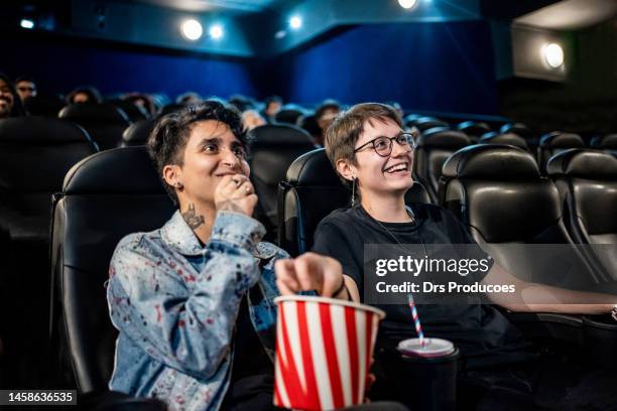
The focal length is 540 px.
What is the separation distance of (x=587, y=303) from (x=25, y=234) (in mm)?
2233

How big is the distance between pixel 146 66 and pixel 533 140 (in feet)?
27.3

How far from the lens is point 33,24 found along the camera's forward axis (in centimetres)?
998

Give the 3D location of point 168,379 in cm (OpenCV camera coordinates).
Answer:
(-28, 35, 108)

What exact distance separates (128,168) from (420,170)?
9.51 feet

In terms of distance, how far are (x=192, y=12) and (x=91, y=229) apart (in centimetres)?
1136

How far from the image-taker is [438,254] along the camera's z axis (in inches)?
61.8

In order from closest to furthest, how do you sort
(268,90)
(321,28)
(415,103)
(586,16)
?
1. (586,16)
2. (415,103)
3. (321,28)
4. (268,90)

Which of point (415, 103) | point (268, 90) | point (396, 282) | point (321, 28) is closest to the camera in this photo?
point (396, 282)

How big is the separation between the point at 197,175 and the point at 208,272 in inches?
12.2

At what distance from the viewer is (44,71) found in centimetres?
1042

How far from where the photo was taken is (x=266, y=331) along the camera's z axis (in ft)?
4.04

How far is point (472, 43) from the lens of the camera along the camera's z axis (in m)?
7.86

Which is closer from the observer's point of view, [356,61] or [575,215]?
[575,215]

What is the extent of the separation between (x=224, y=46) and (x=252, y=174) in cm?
1054

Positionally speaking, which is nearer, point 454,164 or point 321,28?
point 454,164

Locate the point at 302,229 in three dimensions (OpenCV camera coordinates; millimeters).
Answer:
(-19, 80, 1803)

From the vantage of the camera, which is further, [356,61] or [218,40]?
[218,40]

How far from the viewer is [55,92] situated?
10.6 meters

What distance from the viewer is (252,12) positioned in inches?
483

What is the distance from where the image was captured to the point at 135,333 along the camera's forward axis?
3.48 feet

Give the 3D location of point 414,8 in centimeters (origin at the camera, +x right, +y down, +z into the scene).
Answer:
(169, -312, 851)

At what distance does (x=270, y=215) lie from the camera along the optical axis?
2.64 m
